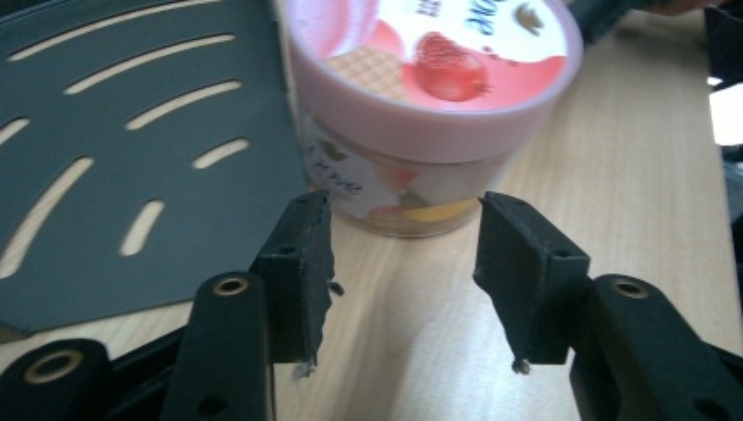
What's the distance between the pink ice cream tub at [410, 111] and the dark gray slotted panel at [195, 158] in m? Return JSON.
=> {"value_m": 0.110}
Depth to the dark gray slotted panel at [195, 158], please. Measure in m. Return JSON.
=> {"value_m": 0.170}
